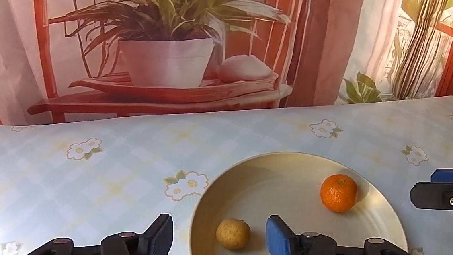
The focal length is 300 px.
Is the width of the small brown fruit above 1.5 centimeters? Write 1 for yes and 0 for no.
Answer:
1
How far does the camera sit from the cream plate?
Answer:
26.6 centimeters.
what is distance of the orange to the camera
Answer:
26.7 centimeters.
